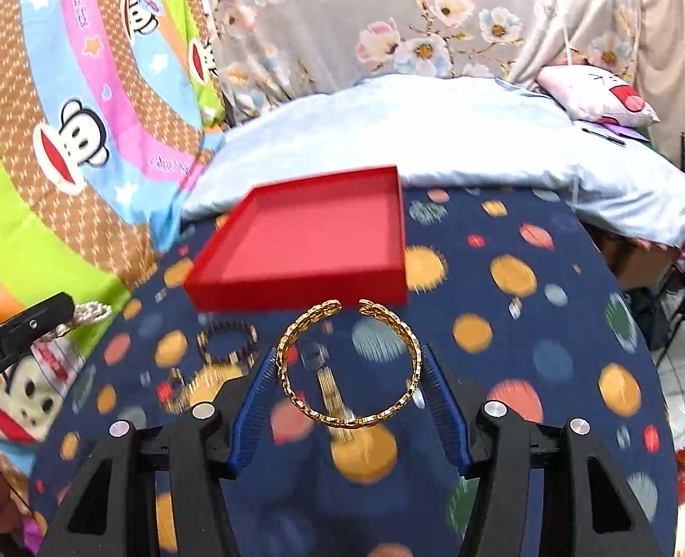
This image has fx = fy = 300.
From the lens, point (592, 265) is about 0.268m away.
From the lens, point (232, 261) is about 0.402m away.
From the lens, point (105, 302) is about 0.371m away.
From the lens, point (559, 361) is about 0.201m away.
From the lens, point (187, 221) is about 0.542m away.
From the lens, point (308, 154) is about 0.581m away.
